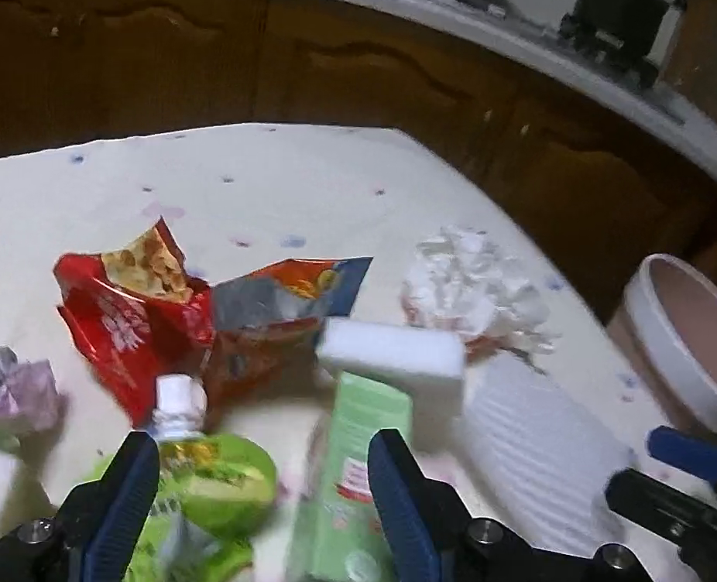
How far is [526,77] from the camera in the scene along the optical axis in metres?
0.71

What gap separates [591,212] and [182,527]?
0.89 m

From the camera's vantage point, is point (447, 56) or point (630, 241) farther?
point (630, 241)

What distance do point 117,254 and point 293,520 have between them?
139 mm

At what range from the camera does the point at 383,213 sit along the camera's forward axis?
1.181 ft

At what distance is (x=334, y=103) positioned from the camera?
0.82 metres

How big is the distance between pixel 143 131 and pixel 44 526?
1025 millimetres

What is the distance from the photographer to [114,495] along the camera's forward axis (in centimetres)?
7.9

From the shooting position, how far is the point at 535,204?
2.804 ft

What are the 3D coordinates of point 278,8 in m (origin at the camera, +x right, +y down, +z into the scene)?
(-0.116, -0.499, 0.731)

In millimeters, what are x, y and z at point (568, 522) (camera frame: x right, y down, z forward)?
(100, 100, 183)

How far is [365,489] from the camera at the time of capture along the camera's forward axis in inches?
6.14

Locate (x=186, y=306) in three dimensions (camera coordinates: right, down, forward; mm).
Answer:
(-74, 7, 197)

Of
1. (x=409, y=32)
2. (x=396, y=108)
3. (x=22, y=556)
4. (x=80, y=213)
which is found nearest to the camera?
(x=22, y=556)

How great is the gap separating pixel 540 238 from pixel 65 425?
0.89 meters

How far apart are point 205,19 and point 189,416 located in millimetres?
832

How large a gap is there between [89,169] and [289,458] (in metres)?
0.27

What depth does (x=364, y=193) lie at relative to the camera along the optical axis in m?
0.37

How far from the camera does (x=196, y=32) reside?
0.78 meters

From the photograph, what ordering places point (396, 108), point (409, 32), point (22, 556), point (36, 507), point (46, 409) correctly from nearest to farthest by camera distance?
point (22, 556) < point (36, 507) < point (46, 409) < point (409, 32) < point (396, 108)

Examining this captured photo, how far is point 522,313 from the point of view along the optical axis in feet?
0.84

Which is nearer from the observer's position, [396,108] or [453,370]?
[453,370]
